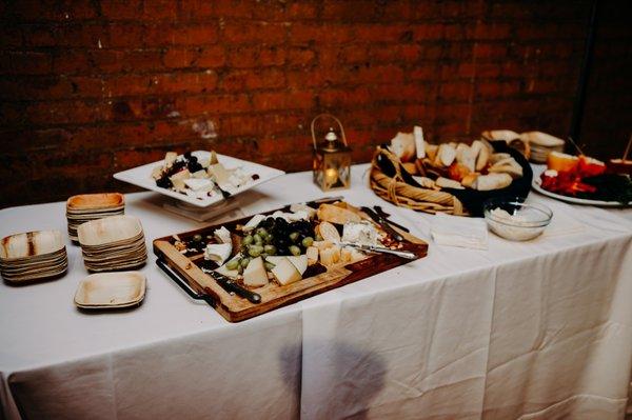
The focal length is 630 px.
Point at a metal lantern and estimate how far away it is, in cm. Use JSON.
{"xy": [331, 158], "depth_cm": 157.6}
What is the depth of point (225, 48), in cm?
173.1
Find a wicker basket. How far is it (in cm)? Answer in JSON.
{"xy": [434, 197], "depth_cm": 145.3}
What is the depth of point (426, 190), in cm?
147.2
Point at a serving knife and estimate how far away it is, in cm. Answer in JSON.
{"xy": [380, 250], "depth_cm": 125.1}
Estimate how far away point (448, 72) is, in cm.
205.0
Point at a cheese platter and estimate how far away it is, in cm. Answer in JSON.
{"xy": [282, 256], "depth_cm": 122.4}
